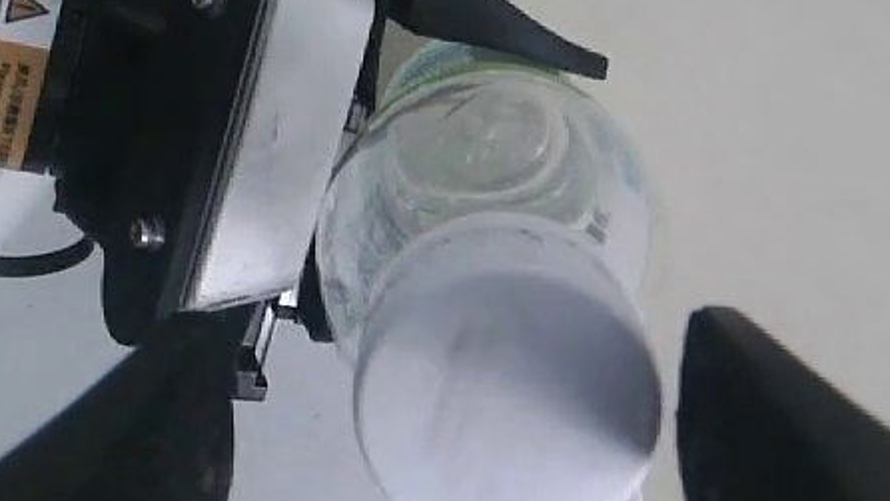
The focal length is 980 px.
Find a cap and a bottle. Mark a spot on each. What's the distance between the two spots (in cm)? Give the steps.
Cap: pixel (511, 398), depth ≈ 12.1 cm
Bottle: pixel (487, 218), depth ≈ 13.5 cm
Gap in the image plane ≈ 2.0 cm
Depth gap = 13.5 − 12.1 = 1.4 cm
Total distance = √(gap in the image plane² + depth gap²) = √(2.0² + 1.4²) = 2.4 cm
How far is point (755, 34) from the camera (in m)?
0.350
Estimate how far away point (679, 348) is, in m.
0.343
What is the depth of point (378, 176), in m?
0.182
